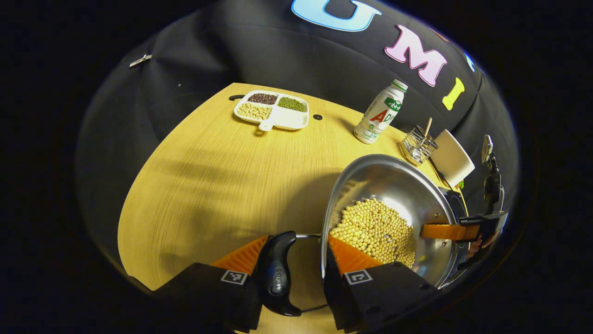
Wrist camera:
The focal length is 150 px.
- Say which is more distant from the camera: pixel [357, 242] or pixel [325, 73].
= pixel [325, 73]
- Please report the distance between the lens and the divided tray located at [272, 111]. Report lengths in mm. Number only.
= 283
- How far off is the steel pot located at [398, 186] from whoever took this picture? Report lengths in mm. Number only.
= 213
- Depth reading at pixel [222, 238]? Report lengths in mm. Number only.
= 132
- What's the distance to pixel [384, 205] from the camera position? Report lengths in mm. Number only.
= 215
